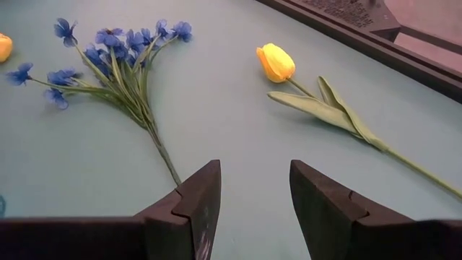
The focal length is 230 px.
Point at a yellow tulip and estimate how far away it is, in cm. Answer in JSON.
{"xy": [278, 64], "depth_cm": 26.0}
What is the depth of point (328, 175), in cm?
21.0
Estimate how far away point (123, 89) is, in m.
0.283
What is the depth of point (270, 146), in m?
0.234
